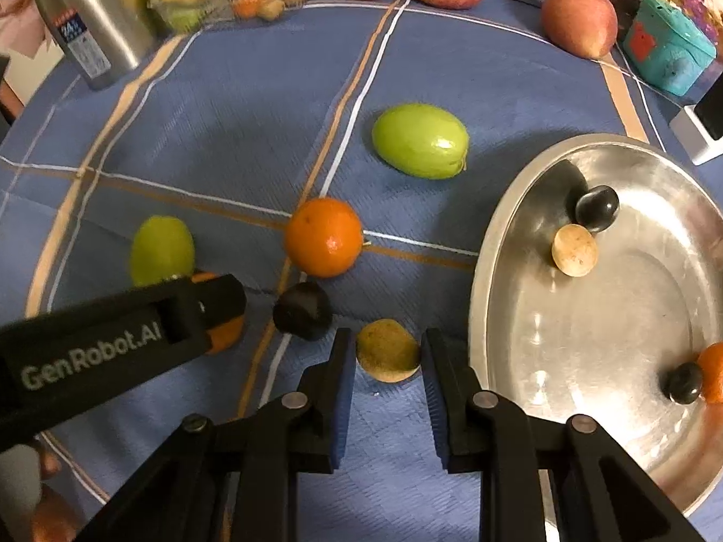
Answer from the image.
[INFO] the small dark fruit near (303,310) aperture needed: 1.0 in
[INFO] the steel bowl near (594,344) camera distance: 5.7 in
